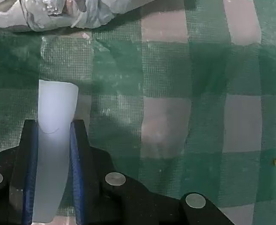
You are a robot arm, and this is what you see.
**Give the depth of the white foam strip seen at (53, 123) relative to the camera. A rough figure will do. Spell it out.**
Twelve centimetres.

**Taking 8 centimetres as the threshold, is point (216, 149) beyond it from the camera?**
Yes.

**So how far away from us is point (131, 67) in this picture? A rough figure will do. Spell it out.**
Fifteen centimetres.

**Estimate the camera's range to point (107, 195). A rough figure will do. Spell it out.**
Eight centimetres.

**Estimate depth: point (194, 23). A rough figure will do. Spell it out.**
Sixteen centimetres.

